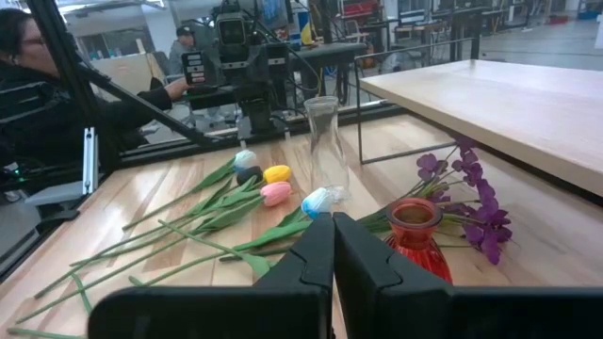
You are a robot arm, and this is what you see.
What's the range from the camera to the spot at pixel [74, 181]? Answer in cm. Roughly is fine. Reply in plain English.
The distance between the lens and the spot at pixel [74, 181] is 70 cm.
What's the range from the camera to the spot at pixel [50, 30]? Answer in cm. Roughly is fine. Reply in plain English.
The camera is separated from the spot at pixel [50, 30] by 58 cm.
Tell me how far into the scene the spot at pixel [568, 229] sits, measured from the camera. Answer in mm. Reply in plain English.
From where the picture was taken, the spot at pixel [568, 229] is about 324 mm away.
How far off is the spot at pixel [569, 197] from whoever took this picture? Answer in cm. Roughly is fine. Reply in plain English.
The spot at pixel [569, 197] appears at a camera distance of 37 cm.
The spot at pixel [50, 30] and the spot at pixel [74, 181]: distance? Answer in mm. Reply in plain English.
distance from the spot at pixel [50, 30] to the spot at pixel [74, 181] is roughly 322 mm
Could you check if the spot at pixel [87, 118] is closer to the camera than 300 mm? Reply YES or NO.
NO
